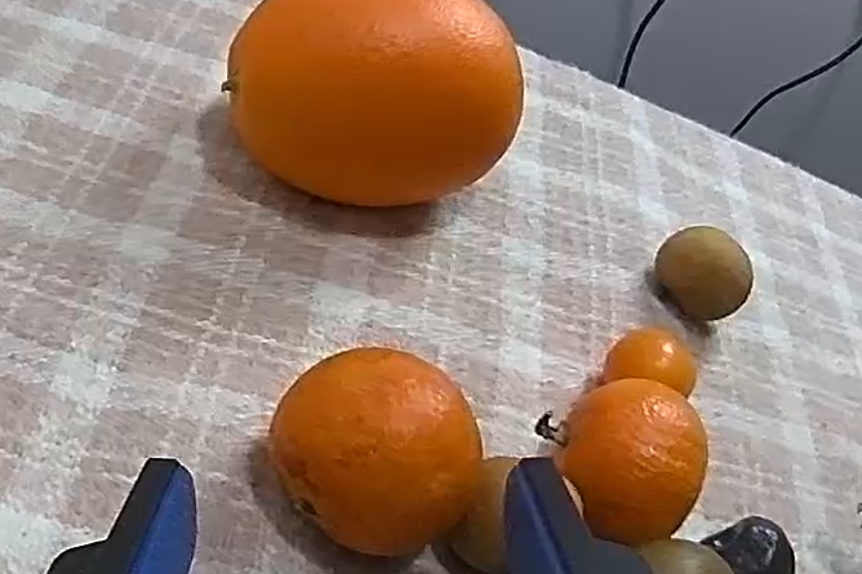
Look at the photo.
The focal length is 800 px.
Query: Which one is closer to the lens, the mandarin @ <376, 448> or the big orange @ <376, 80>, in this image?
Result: Going with the mandarin.
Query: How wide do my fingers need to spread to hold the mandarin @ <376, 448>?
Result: 3.6 cm or so.
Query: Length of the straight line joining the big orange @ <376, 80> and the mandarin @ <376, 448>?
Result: About 8.7 cm apart.
